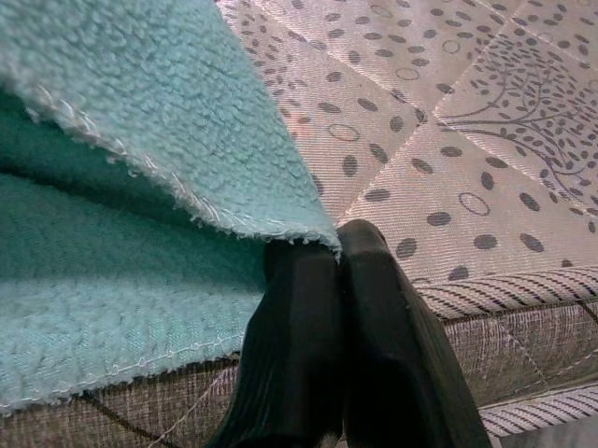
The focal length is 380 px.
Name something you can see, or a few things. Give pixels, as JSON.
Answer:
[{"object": "blanket", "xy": [140, 140]}]

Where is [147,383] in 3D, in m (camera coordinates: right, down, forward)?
(-0.032, 0.034, 0.078)

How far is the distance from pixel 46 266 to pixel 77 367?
0.071ft

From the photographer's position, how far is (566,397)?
0.514ft

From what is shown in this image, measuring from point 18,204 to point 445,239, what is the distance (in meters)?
0.12

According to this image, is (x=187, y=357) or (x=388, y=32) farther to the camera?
(x=388, y=32)

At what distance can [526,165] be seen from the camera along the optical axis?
0.15 m

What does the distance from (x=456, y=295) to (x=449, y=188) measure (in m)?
0.04

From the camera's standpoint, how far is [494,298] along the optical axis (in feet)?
0.37

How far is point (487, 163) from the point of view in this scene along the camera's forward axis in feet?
0.47

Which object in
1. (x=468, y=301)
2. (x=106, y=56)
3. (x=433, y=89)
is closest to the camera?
(x=106, y=56)

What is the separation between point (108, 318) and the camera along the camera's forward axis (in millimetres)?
76

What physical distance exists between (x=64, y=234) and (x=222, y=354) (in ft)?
0.14

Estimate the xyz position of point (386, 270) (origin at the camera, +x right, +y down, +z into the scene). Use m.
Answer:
(0.016, 0.009, 0.071)

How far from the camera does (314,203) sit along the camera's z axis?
9.8 centimetres

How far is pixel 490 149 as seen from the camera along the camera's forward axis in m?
0.15

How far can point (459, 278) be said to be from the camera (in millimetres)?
115

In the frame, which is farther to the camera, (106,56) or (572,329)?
(572,329)
